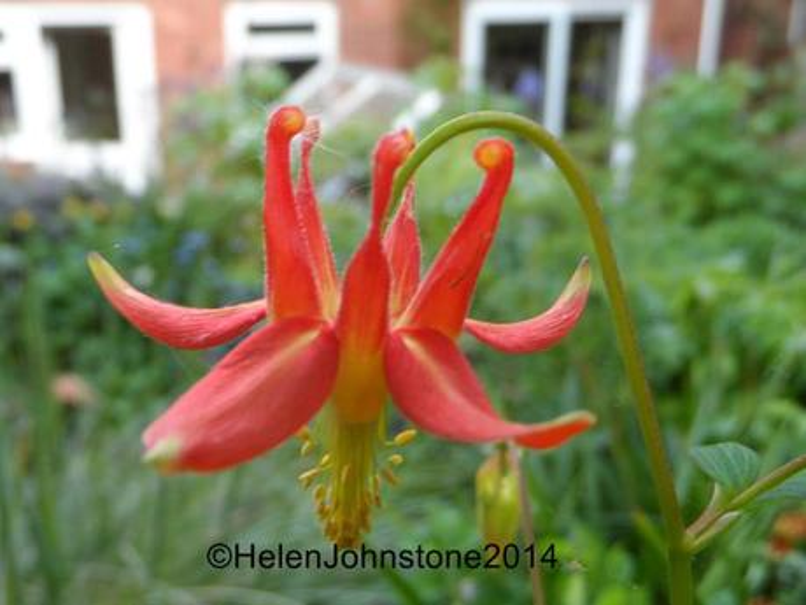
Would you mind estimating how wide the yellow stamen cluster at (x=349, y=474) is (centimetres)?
0.9 cm
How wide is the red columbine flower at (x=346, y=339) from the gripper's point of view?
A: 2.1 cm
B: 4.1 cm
B
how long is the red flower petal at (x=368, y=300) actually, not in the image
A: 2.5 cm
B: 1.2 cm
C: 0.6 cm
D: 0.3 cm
A
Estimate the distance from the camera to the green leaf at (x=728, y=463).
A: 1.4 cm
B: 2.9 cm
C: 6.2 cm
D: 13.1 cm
D
